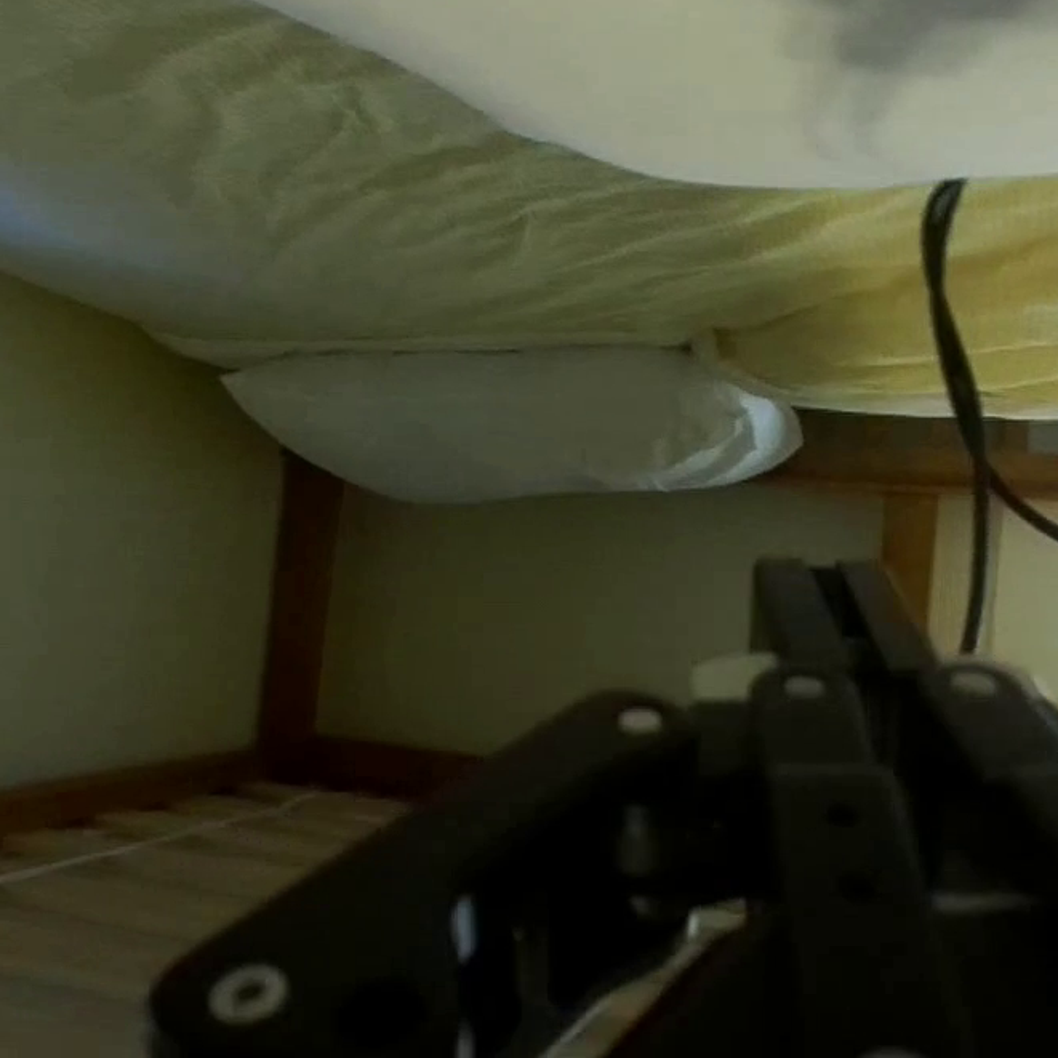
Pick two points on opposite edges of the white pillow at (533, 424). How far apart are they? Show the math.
True size ≈ 64.1 cm
Edges: (269, 430), (794, 419)
Size in the image = sqrt((794 - 269)^2 + (430 - 419)^2) = 525 px
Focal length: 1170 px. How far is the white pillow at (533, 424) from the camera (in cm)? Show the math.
Depth = focal length * true size / size in the image = 1170 * 64.1 / 525 = 142.9 cm
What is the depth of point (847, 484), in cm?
157.3
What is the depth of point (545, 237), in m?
0.94
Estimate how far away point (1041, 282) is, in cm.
85.9
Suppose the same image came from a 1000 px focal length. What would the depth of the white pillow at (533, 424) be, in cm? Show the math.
Depth = focal length * true size / size in the image = 1000 * 64.1 / 525 = 122.1 cm
